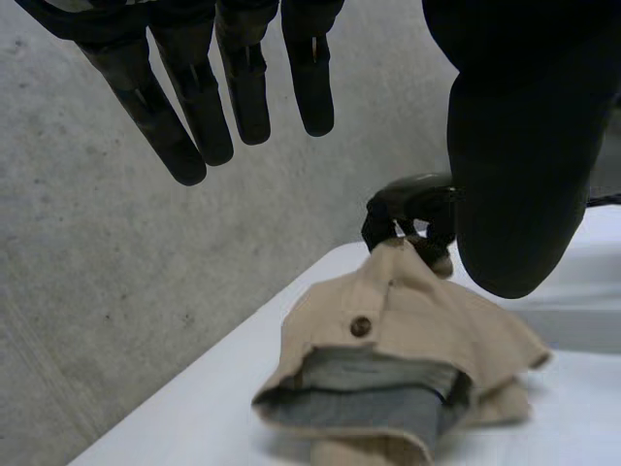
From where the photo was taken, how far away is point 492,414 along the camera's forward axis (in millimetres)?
348

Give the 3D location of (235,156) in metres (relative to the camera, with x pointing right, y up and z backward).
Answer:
(-0.161, 0.169, -0.808)

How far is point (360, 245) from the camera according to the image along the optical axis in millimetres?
941

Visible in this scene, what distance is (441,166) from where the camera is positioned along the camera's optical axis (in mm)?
1508

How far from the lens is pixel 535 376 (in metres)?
0.38

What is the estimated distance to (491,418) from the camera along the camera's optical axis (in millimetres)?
347

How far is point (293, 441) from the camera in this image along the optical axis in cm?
41.4

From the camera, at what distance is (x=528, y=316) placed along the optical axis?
0.48m

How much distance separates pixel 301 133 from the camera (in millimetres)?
956

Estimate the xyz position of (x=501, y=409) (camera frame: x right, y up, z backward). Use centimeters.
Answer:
(17.4, -15.9, -34.7)

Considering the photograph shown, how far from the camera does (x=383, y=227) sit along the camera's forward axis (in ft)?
1.48
